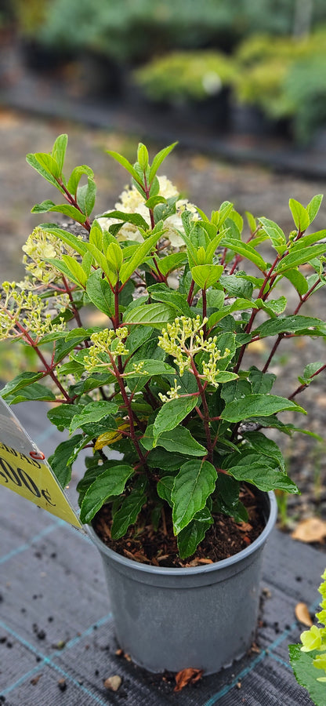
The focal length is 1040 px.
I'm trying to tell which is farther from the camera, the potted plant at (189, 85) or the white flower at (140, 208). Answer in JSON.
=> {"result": "potted plant"}
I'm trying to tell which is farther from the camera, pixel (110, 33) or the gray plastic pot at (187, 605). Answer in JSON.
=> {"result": "pixel (110, 33)"}
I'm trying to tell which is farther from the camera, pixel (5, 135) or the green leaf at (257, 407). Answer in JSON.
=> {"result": "pixel (5, 135)"}
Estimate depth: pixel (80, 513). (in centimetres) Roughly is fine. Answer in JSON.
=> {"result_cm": 105}
